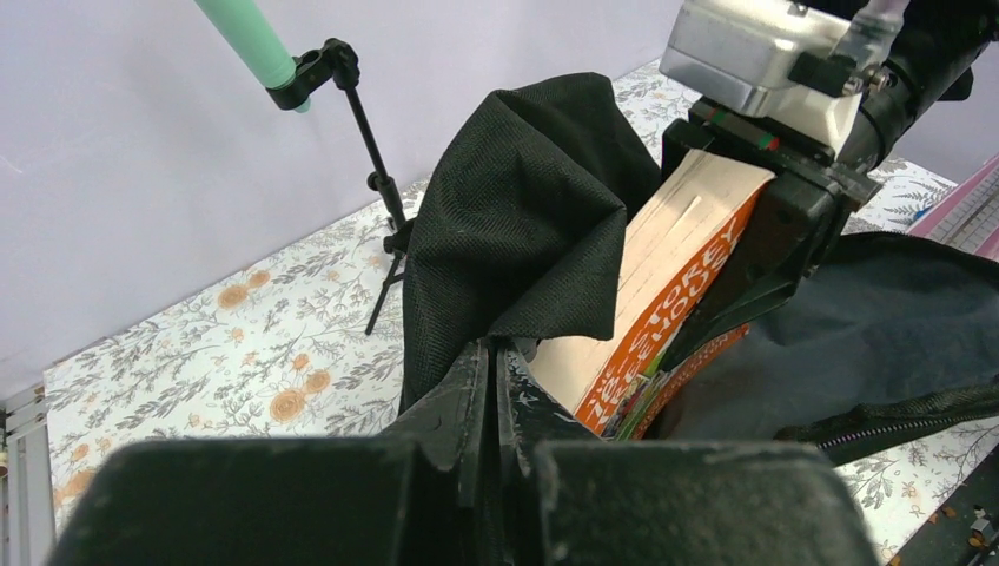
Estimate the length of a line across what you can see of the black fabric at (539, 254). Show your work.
Real span ≈ 6.0 cm
Edge pixels: (417, 216), (616, 279)
Span in the image = √((616 − 417)² + (279 − 216)²) = 209 px
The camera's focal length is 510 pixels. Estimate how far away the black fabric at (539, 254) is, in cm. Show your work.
Depth = focal length × real span / span in the image = 510 × 6.0 / 209 = 14.6 cm
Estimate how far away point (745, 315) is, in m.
0.262
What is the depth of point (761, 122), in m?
0.204
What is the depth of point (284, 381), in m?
0.587
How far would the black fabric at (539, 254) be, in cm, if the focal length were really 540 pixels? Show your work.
Depth = focal length × real span / span in the image = 540 × 6.0 / 209 = 15.5 cm
